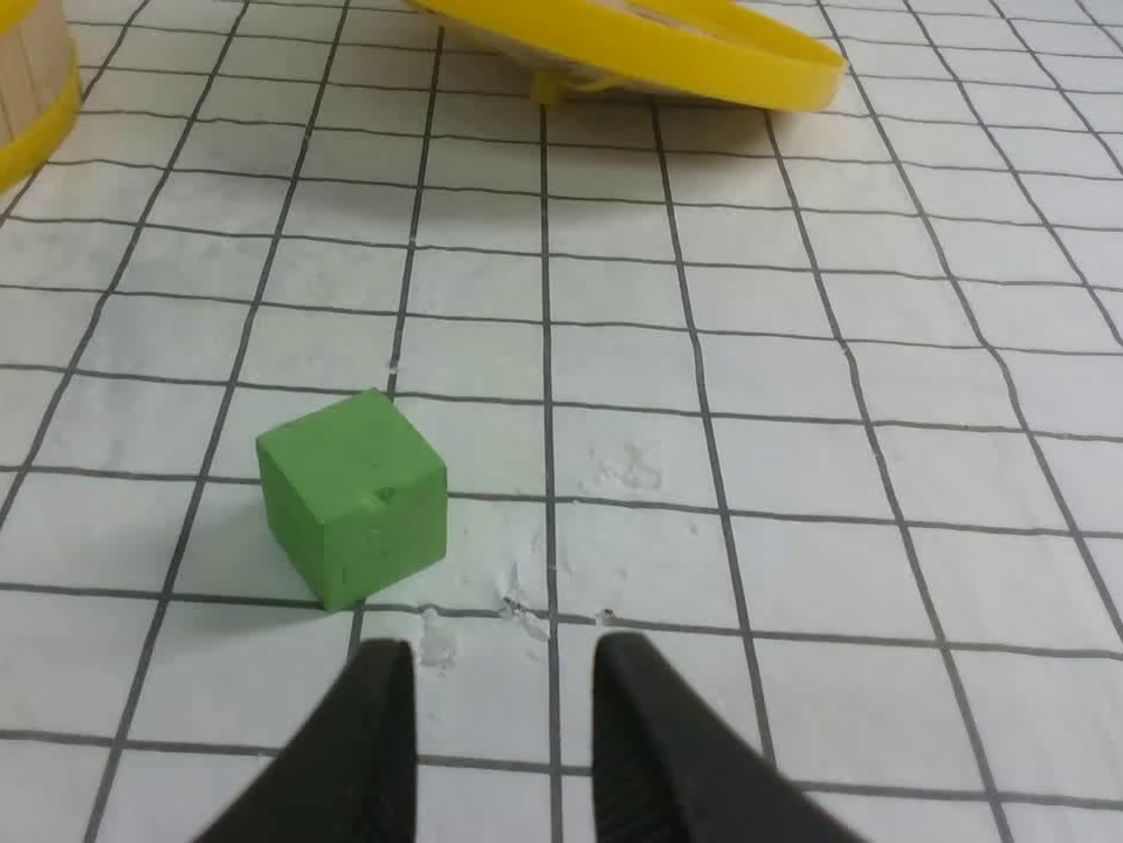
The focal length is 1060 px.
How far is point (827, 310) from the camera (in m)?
0.362
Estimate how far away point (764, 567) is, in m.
0.279
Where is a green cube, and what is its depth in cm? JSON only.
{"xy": [353, 498], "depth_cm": 24.3}
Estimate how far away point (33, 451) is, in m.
0.300
